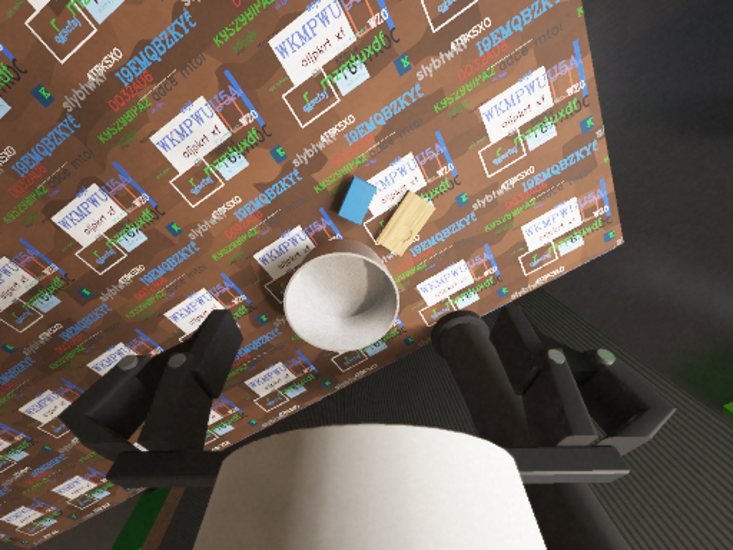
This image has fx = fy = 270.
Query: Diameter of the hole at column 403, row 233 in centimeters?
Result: 2.1
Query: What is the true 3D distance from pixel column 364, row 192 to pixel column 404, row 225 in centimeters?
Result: 7.0
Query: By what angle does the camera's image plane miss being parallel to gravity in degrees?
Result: 64
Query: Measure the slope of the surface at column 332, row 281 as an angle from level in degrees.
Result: 0
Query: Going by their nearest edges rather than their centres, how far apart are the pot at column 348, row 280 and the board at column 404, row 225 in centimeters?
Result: 1.2
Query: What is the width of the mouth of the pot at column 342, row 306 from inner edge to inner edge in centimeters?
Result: 13.2
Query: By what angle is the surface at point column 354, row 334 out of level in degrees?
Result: 85
